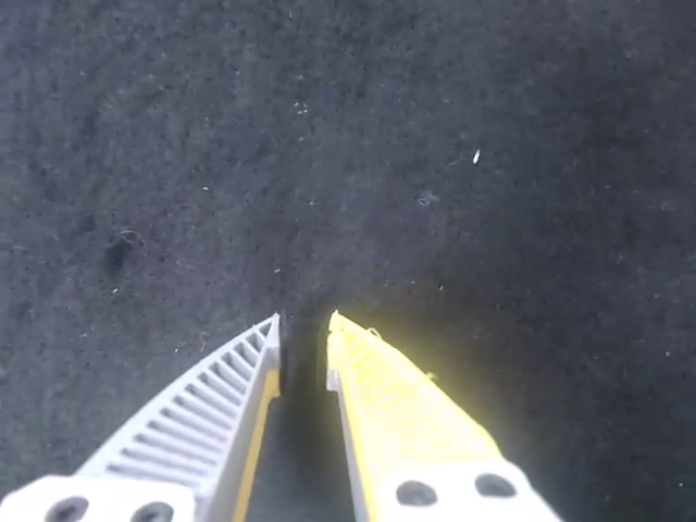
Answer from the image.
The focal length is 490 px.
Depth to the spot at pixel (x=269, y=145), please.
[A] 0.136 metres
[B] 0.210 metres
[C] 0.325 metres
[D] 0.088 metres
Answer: A
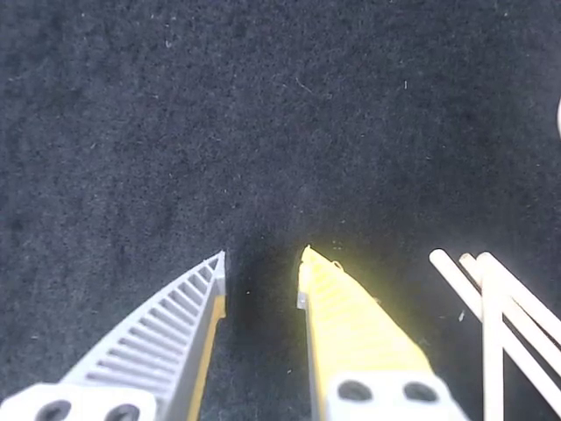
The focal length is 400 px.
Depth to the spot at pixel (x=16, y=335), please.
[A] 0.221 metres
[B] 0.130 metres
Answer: B
